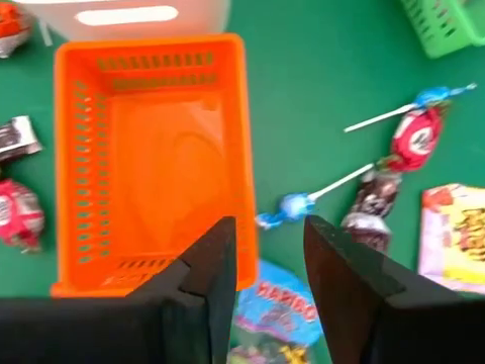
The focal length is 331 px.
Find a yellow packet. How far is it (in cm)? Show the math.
Location: (477, 234)
Edge pixels: (469, 290), (478, 188)
Size in the image = sqrt((478 - 469)^2 + (290 - 188)^2) = 102 px
Actual size ≈ 7.8 cm
Distance from the camera = focal length * actual size / size in the image = 331 * 7.8 / 102 = 25.3 cm
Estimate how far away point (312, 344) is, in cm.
23.6
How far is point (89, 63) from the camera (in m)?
0.211
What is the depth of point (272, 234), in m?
0.247
